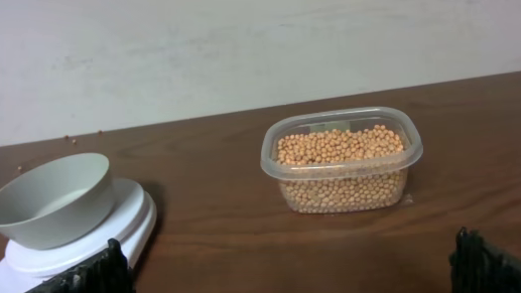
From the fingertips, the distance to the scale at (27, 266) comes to 33.1 cm.
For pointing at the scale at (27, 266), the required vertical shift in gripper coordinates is down.
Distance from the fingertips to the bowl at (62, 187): 38.5 cm.
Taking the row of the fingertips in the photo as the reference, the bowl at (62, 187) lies above it.
